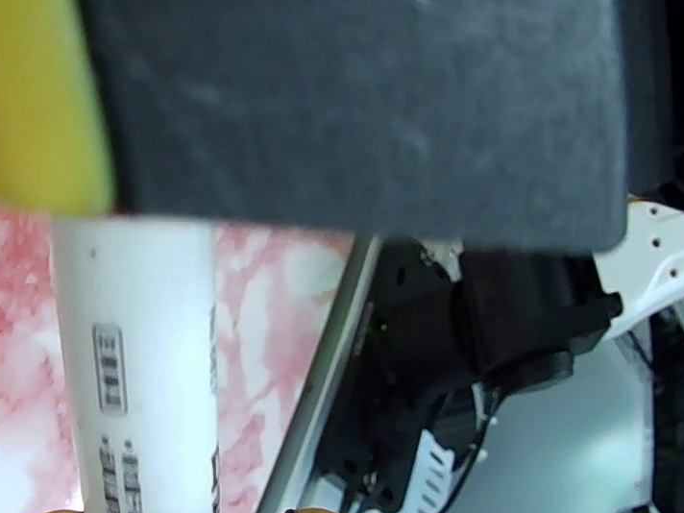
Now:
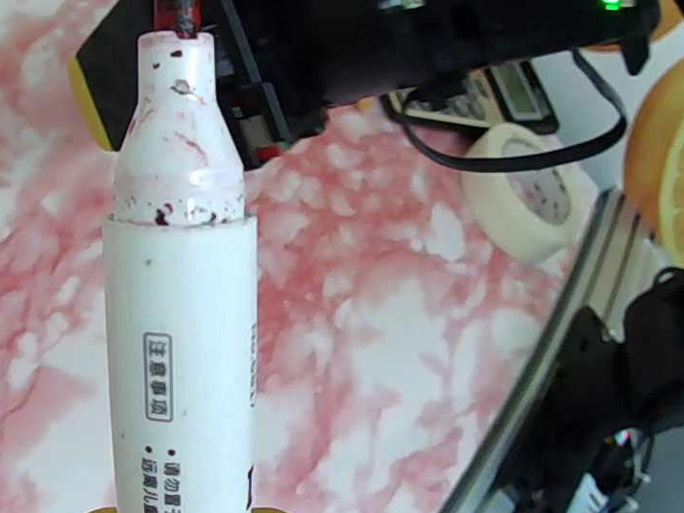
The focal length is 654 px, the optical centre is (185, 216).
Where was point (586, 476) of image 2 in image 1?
[424, 433]
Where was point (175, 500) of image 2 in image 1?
moved
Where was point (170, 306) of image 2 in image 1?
moved
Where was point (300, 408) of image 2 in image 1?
[41, 442]
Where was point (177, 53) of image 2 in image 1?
moved
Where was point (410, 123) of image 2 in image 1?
hidden
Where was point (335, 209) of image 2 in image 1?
hidden
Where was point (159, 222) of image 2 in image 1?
moved
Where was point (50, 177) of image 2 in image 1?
out of view
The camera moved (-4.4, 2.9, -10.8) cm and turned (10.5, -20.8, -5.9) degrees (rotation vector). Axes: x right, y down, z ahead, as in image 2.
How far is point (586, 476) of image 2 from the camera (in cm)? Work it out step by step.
Same point in image 1: (424, 433)
Lens distortion: too large to triangulate
Depth by eye ≈ 37.8 cm
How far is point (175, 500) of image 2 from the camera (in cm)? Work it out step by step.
Same point in image 1: it moved, so can't triangulate
Depth by eye ≈ 6.4 cm
